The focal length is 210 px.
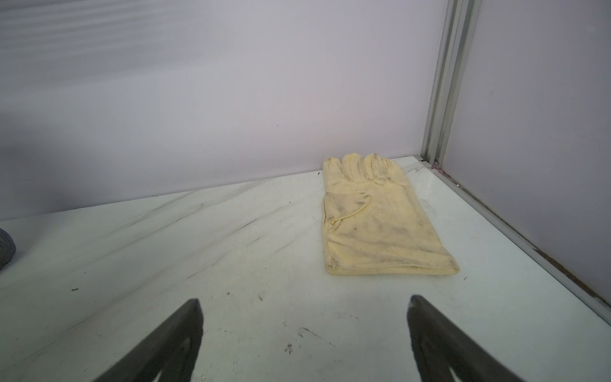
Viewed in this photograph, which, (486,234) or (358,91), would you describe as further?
(358,91)

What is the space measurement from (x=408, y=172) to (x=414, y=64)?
175 mm

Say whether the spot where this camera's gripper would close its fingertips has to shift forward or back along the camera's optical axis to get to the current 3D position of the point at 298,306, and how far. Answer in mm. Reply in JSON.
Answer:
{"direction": "forward", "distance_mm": 114}

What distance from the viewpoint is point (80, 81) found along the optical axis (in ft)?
1.106

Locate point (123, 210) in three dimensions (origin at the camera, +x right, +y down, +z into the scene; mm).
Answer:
(-318, 41, 381)

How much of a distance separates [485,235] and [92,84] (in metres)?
0.591

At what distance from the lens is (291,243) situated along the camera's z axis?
274 mm

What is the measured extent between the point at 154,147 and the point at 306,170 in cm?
29.0

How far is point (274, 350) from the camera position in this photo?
0.182 metres

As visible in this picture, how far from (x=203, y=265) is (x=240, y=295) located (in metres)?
0.069

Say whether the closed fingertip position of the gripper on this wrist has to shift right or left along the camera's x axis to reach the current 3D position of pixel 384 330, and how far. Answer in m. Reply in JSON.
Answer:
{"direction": "right", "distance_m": 0.070}

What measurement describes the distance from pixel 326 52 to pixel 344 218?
25.3 centimetres

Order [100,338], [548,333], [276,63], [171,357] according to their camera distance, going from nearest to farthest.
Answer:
[171,357]
[548,333]
[100,338]
[276,63]

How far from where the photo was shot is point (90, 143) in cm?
38.4

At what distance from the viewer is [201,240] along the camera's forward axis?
299 millimetres

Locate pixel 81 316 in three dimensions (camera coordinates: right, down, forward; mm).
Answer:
(-234, 129, 227)

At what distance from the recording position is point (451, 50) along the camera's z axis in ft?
1.141

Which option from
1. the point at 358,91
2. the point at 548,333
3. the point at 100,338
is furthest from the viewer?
the point at 358,91

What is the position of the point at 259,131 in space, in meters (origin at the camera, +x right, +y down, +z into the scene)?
(-0.079, -0.096, 0.401)

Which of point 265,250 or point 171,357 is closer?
point 171,357

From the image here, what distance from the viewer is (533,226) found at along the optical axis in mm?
284

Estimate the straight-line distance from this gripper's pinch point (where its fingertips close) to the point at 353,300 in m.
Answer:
0.133

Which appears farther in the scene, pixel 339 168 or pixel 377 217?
pixel 339 168

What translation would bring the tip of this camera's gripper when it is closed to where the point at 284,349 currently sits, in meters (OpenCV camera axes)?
(-0.015, 0.078, 0.086)

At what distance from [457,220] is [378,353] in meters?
0.190

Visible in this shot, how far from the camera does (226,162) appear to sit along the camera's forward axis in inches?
16.71

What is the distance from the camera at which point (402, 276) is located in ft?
0.723
